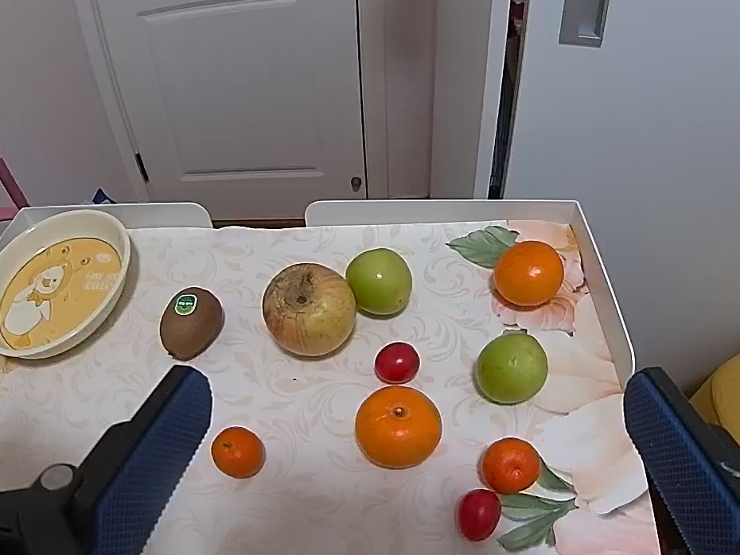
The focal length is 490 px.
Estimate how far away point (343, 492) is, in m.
0.291
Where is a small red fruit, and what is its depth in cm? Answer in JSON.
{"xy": [477, 506], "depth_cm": 26.3}
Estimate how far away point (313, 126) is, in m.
1.363
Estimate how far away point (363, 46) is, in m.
1.202
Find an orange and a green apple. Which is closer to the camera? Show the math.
Orange: at (398, 421), depth ≈ 28.9 cm
Green apple: at (380, 281), depth ≈ 38.0 cm
Depths: 28.9 < 38.0
Closer: orange
